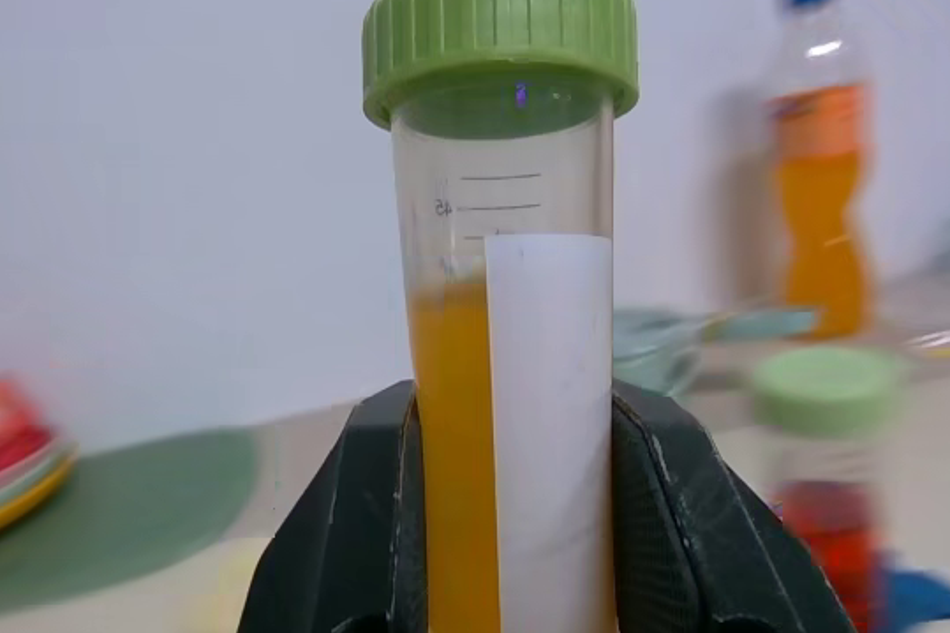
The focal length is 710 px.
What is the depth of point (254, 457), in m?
0.527
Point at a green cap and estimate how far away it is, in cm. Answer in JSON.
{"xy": [476, 14], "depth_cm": 7.2}
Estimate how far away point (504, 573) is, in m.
0.080
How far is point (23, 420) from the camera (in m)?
0.531
